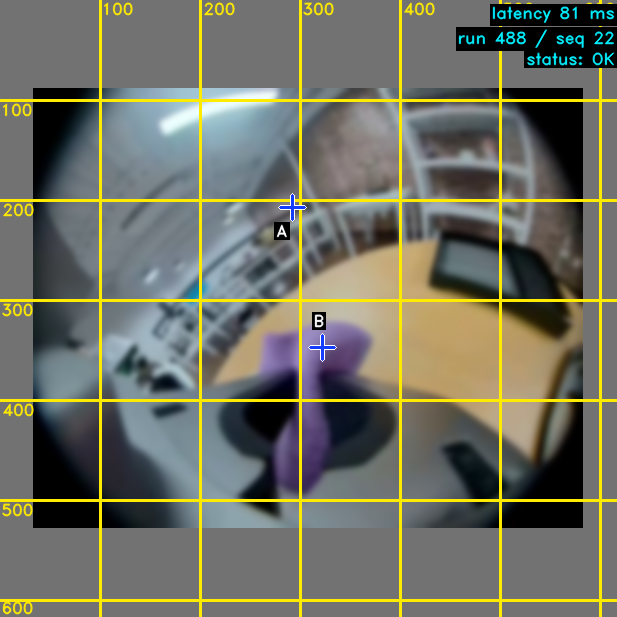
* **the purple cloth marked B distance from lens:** 10 centimetres
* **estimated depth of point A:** 298 centimetres
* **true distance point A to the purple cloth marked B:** 394 centimetres
